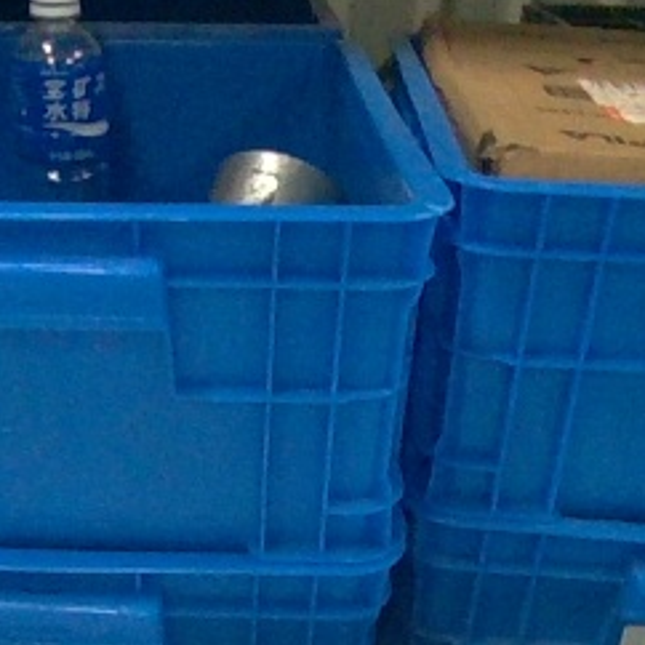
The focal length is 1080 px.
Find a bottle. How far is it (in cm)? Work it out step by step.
Location: (57, 62)
Opposite edges: (13, 89), (104, 83)
Size in the image = sqrt((104 - 13)^2 + (89 - 83)^2) = 91 px
True size: about 5.7 cm
Distance from the camera = focal length * true size / size in the image = 1080 * 5.7 / 91 = 67.6 cm
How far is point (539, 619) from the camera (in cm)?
52.5
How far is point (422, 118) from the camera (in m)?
0.52
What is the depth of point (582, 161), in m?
0.44
